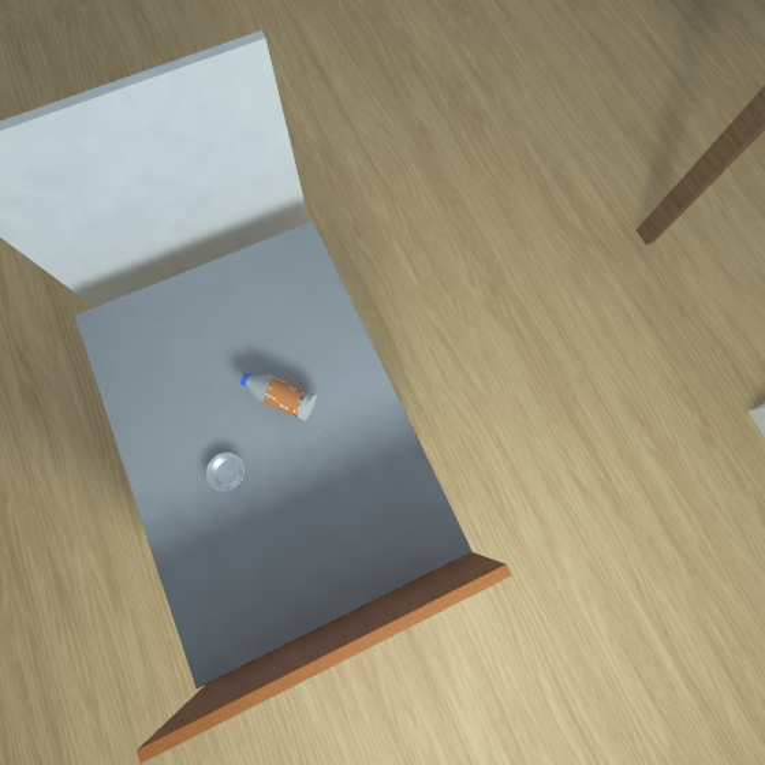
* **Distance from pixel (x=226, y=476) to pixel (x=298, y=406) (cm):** 22.9
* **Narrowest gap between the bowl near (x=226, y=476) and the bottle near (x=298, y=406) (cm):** 13.1
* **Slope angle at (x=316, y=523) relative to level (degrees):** 0
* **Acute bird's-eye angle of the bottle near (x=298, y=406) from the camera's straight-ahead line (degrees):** 67
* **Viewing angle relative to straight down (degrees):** 15
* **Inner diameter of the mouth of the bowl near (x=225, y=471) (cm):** 7.8
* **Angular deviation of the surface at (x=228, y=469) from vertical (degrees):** 89
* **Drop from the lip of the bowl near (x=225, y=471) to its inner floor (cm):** 1.7
